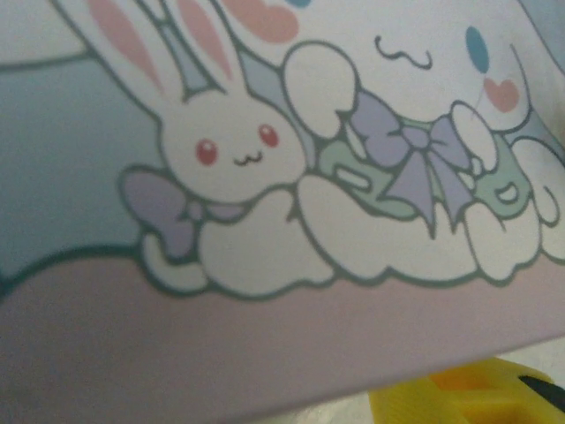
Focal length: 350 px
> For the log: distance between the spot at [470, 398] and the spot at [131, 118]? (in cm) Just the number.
6.6
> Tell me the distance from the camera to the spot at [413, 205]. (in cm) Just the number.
4.7
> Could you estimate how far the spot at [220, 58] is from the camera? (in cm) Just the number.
4.0
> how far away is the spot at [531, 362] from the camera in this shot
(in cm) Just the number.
16.8
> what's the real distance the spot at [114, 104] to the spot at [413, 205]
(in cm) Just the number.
3.8
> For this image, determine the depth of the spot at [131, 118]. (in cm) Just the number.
3.5
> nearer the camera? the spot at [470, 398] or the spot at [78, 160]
spot at [78, 160]
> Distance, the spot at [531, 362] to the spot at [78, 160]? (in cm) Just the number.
21.3
